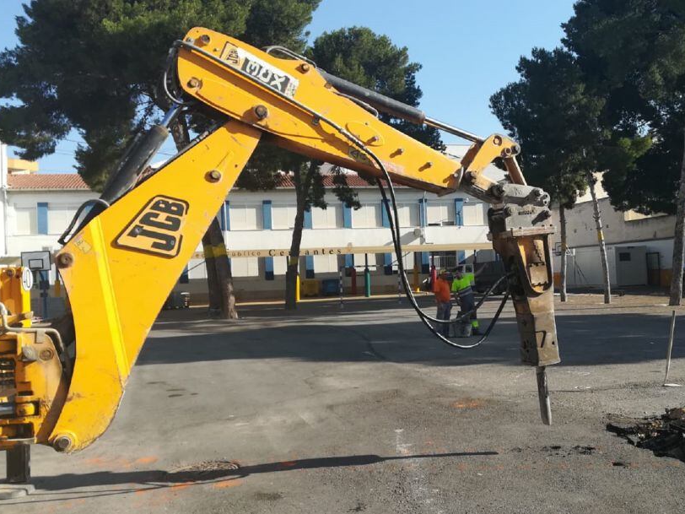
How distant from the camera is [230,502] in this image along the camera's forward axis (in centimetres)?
582

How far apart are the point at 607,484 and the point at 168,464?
13.3ft

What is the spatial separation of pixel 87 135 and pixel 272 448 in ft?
67.3

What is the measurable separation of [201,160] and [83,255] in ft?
3.61

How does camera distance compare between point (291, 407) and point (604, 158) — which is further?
point (604, 158)

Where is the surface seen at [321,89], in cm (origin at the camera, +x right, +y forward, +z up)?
(-16, 590, 135)

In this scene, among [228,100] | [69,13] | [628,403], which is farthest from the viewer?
[69,13]

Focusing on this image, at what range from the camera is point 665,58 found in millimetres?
22828

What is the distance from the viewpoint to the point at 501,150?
21.7 ft

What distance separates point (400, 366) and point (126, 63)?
14464 mm

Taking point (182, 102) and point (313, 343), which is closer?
point (182, 102)

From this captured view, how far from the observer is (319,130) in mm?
5852

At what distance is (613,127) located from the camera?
32.0m

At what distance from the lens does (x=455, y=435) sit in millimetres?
7498

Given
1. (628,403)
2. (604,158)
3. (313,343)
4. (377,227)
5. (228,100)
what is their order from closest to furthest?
(228,100) → (628,403) → (313,343) → (604,158) → (377,227)

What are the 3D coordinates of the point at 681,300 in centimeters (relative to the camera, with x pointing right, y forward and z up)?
(1201, 2535, -156)

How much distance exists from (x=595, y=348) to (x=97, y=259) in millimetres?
11304

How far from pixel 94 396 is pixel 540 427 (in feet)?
15.2

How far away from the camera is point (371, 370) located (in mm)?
12639

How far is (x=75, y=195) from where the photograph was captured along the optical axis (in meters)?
43.4

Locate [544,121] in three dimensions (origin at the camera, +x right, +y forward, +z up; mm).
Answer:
(7778, 27772, 5196)

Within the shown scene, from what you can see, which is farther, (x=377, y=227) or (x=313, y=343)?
(x=377, y=227)

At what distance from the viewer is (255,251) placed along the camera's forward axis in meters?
40.9
